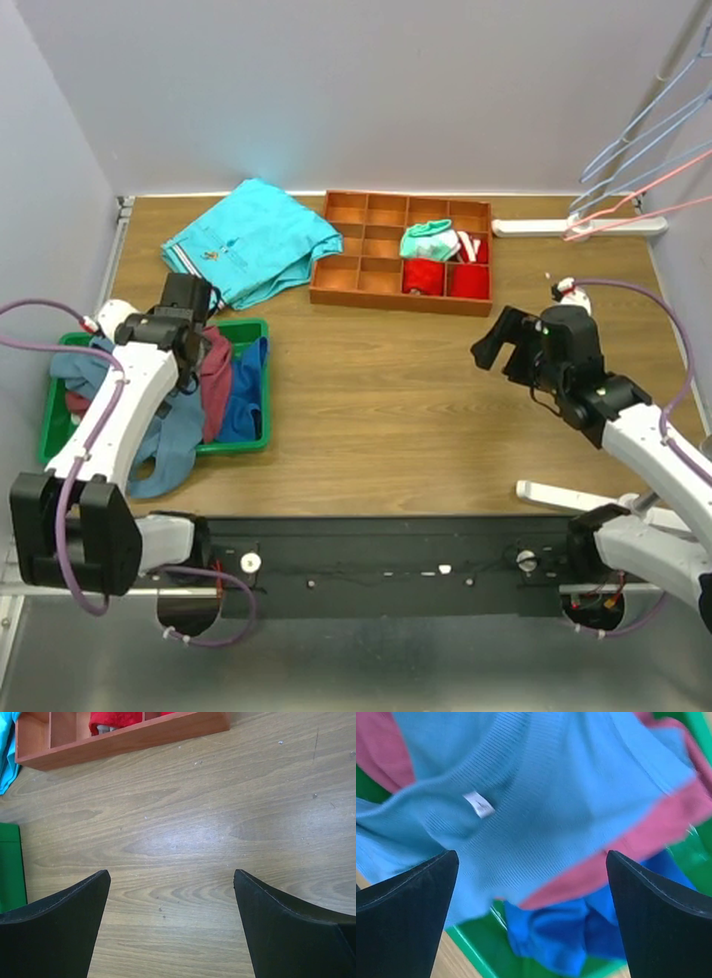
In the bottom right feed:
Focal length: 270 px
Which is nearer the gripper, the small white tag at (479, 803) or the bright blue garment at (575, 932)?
The small white tag
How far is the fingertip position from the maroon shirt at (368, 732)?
150 millimetres
